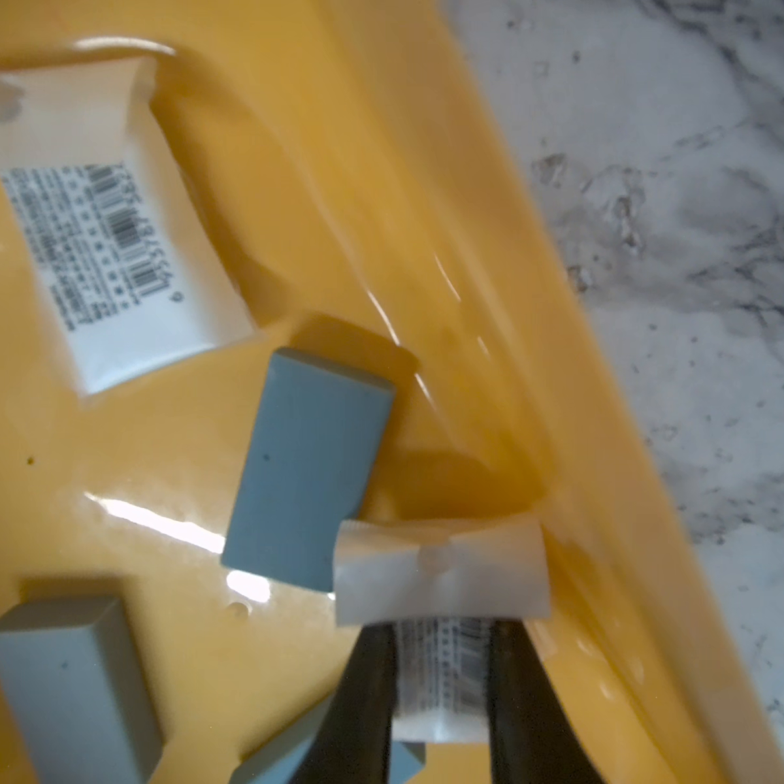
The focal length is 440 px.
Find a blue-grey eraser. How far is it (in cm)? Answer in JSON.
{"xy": [325, 406], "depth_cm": 8.1}
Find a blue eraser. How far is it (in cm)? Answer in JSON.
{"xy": [290, 739], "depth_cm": 10.7}
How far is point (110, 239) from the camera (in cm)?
7.6
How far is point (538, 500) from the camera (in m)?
0.098
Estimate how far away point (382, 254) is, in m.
0.088
